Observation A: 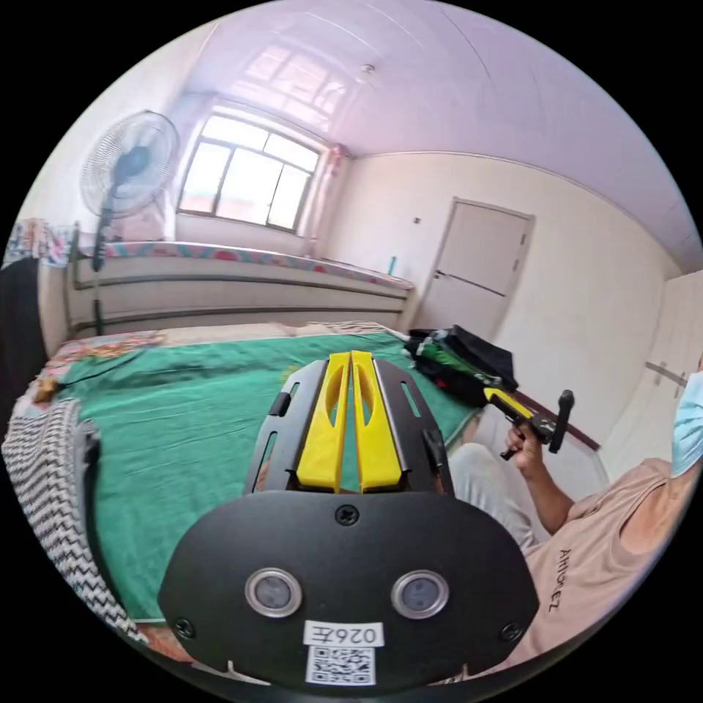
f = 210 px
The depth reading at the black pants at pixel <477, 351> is 106 cm.
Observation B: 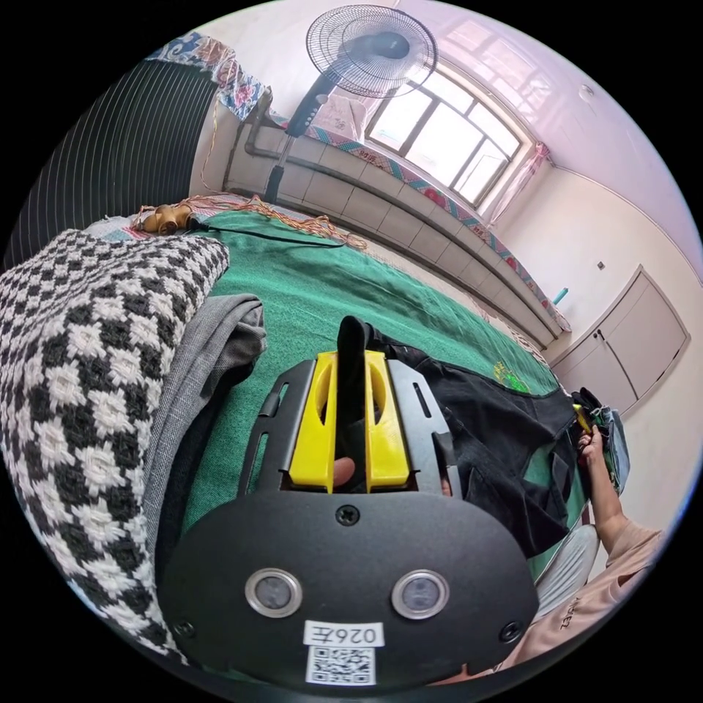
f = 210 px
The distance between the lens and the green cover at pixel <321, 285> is 45 cm.
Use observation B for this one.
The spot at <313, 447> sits 7 cm from the camera.
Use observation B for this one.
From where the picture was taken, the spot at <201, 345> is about 14 cm away.
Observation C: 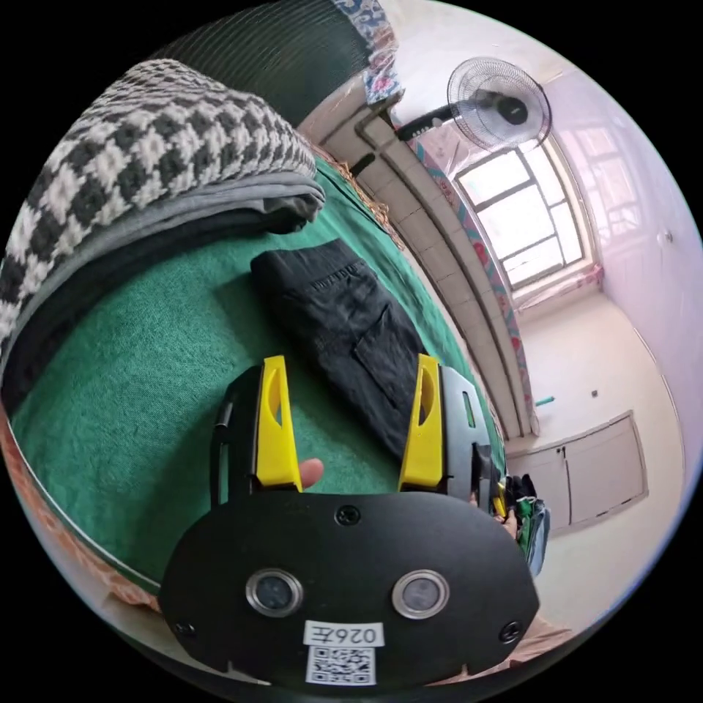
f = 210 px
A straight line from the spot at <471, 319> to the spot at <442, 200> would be 100 cm long.
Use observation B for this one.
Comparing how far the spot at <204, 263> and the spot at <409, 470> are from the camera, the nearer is the spot at <409, 470>.
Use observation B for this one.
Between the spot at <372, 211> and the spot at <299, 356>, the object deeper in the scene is the spot at <372, 211>.
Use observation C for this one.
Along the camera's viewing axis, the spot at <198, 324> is 15 cm out.
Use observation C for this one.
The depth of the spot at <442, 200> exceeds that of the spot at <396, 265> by 47 cm.
